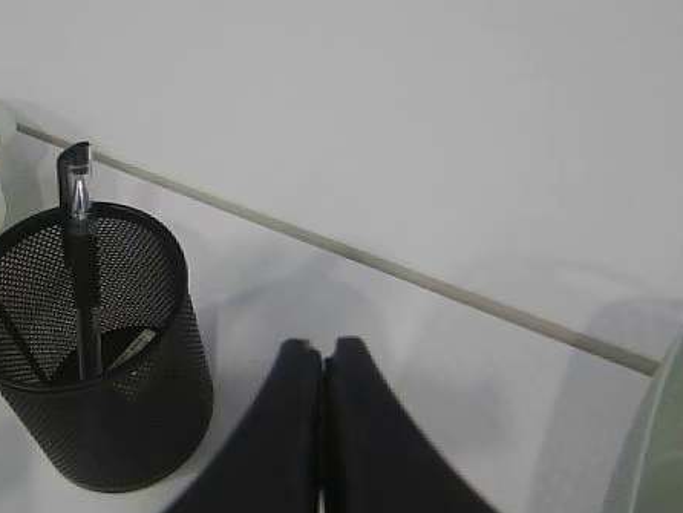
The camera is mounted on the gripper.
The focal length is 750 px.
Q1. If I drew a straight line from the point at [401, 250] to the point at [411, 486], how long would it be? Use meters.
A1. 0.341m

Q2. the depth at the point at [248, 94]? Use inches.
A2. 19.4in

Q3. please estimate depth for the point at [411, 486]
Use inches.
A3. 3.1in

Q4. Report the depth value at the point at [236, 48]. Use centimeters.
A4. 52.0cm

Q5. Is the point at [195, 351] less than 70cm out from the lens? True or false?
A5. True

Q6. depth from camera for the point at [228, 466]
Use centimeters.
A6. 8.2cm

